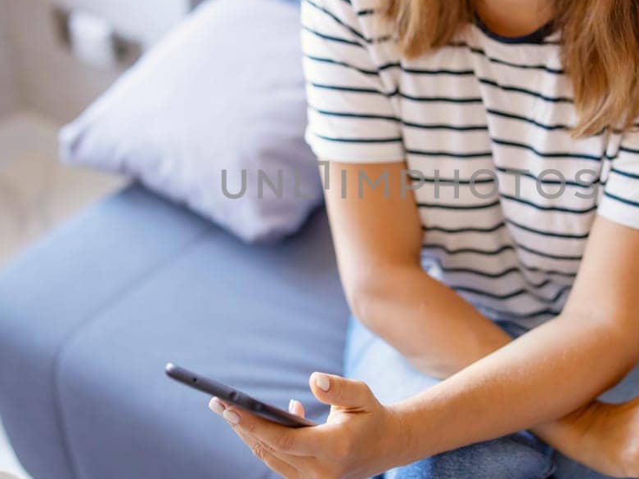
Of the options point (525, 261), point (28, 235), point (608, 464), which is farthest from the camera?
point (28, 235)

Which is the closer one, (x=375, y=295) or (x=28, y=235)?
(x=375, y=295)

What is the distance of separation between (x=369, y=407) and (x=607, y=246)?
0.95 feet

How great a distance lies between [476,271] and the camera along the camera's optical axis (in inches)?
48.1

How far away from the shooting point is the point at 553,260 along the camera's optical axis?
116 cm

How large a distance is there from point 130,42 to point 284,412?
129 centimetres

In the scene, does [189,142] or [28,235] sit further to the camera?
[28,235]

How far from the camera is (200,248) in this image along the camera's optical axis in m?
1.48

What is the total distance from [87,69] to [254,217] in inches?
32.9

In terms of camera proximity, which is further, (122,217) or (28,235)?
(28,235)

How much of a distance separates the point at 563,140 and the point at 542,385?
0.78 feet

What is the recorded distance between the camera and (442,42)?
110 cm

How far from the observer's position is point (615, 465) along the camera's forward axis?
0.99 m

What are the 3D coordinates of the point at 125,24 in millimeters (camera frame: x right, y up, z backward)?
(-335, 373, -2015)

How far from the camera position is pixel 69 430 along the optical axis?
1414 mm

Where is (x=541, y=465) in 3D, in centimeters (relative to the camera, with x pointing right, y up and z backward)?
(20, -20, -104)

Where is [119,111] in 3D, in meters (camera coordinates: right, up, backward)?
(-0.26, 0.17, -1.54)

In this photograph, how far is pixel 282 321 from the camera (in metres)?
1.38

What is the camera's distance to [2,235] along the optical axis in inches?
82.3

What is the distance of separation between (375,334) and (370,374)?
0.04 meters

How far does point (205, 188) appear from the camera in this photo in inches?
57.3

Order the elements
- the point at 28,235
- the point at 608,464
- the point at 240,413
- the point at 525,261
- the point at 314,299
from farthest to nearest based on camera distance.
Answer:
1. the point at 28,235
2. the point at 314,299
3. the point at 525,261
4. the point at 608,464
5. the point at 240,413

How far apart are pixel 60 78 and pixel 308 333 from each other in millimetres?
1052
